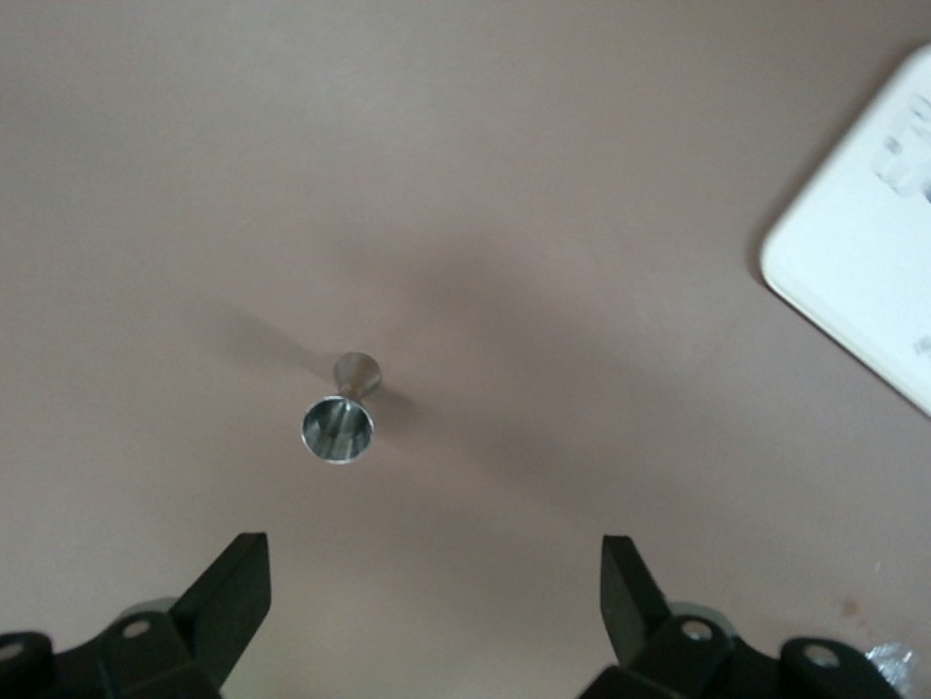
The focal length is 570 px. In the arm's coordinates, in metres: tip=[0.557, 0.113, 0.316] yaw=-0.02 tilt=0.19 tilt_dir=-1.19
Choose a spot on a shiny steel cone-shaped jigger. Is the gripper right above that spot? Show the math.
Shiny steel cone-shaped jigger: pixel (338, 430)
Spot straight below the gripper: (428, 330)
Error right in the image ≈ -0.065 m
Error up in the image ≈ -0.047 m
Image right, in the arm's axes = (cos(yaw), sin(yaw)) = (cos(-0.02), sin(-0.02)) = (1.000, -0.020)
Image up, in the arm's axes = (-sin(yaw), cos(yaw)) = (0.020, 1.000)
Move = error right × image right + error up × image up = -0.065 × (1.000, -0.020) + (-0.047) × (0.020, 1.000) = (-0.066, -0.046) m
Target = tip + move = (0.557, 0.113) + (-0.066, -0.046) = (0.491, 0.067) m
Length of the move = √((-0.066)² + (-0.046)²) = 0.080 m
Lined up (within 0.02 m)? 0.080 ≥ 0.02, so no
